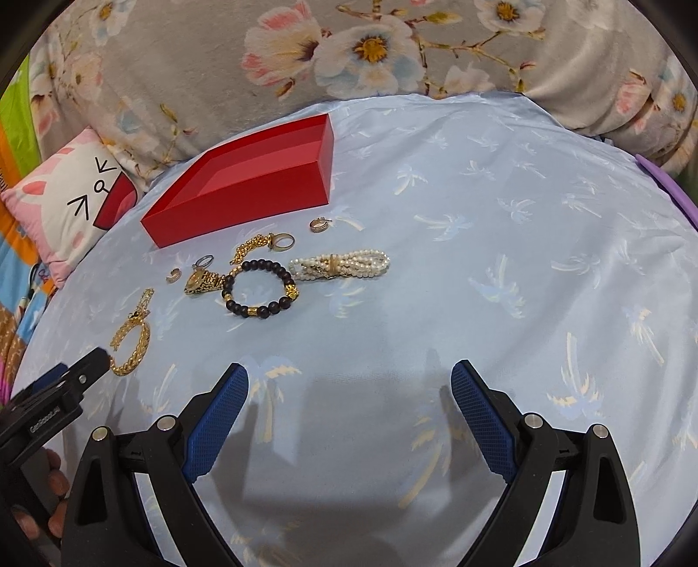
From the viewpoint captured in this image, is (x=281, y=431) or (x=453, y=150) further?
(x=453, y=150)

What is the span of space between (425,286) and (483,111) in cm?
41.3

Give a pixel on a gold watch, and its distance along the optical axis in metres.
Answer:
(202, 279), 0.199 metres

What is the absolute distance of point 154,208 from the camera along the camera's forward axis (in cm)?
27.9

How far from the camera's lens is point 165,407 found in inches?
5.48

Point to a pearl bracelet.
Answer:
(340,266)

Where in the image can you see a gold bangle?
(130, 344)

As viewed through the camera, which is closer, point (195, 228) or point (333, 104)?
point (195, 228)

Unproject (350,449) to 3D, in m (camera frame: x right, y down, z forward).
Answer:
(0.000, 0.074, 0.112)

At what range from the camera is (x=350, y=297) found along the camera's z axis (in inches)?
6.91

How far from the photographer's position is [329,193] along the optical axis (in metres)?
0.274

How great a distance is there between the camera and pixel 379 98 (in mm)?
443

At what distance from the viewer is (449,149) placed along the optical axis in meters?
0.295

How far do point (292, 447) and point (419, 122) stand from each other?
0.462 meters

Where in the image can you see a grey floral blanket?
(349, 52)

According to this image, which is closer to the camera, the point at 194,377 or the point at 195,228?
the point at 194,377

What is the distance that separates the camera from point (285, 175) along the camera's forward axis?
0.772 feet

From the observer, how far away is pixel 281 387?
0.140 meters

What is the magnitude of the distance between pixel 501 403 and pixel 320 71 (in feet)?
1.982

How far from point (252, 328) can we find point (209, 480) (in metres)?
0.104

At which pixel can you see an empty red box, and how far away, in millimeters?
[248,187], 241 millimeters

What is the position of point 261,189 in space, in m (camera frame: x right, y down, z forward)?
(-0.088, -0.103, 0.245)

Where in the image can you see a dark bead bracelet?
(259, 287)
